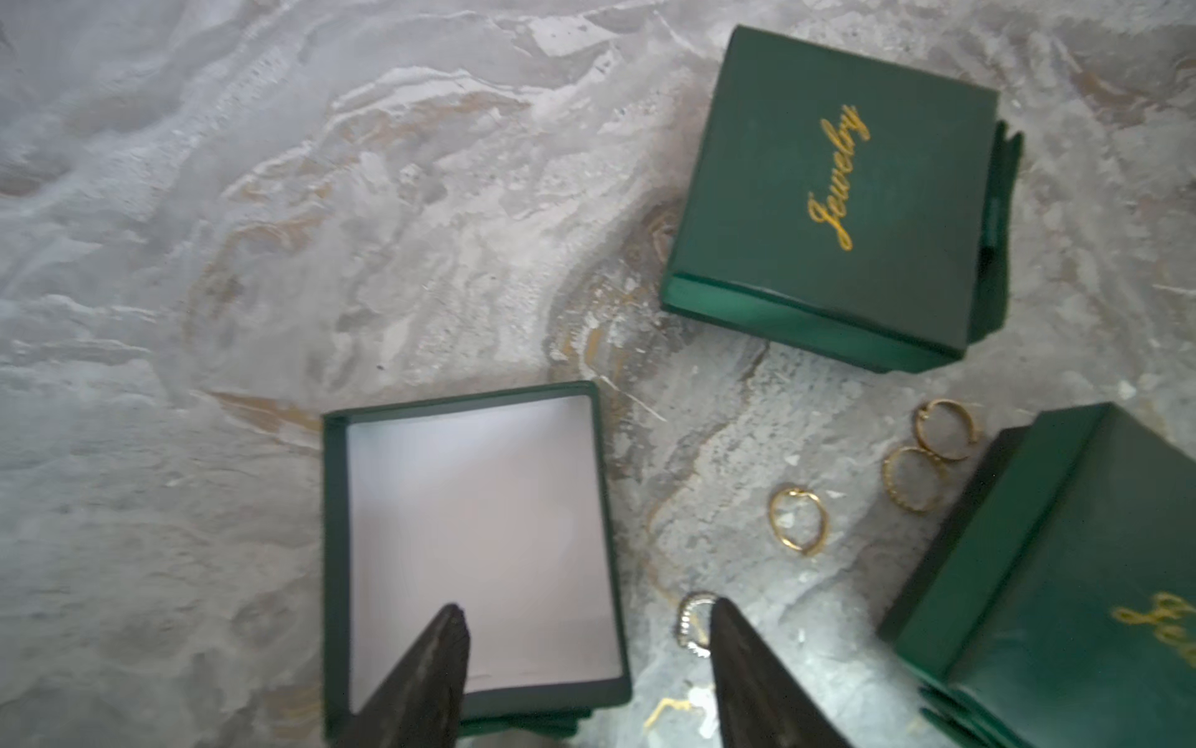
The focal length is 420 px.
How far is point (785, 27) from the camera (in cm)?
17.7
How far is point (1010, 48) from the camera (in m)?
0.17
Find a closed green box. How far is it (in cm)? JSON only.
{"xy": [1068, 583], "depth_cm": 10.4}
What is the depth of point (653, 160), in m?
0.17
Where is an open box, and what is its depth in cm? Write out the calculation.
Pixel: (473, 543)
Opposite edges: (323, 588), (613, 554)
Apparent span = sqrt((613 - 323)^2 + (588 - 554)^2) = 292 px
Actual span ≈ 9.4 cm
Distance from the camera = focal length * actual span / apparent span = 420 * 9.4 / 292 = 13.5 cm
